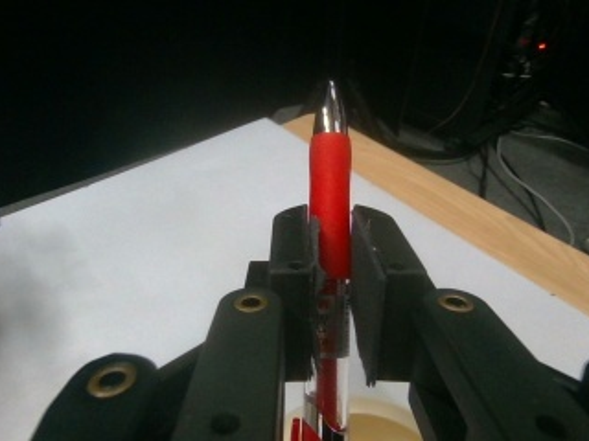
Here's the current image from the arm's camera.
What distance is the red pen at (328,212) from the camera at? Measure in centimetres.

That's 9 cm.

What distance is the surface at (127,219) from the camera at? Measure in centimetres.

Estimated at 41 cm.

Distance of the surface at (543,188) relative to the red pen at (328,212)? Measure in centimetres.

Around 169 cm.

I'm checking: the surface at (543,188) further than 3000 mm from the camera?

no

